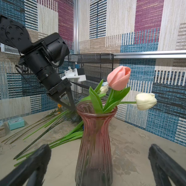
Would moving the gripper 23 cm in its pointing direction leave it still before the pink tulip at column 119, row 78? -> no
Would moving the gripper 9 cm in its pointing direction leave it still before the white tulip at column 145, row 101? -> yes
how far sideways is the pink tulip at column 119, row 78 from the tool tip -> right by 33 mm
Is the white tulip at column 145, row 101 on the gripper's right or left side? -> right
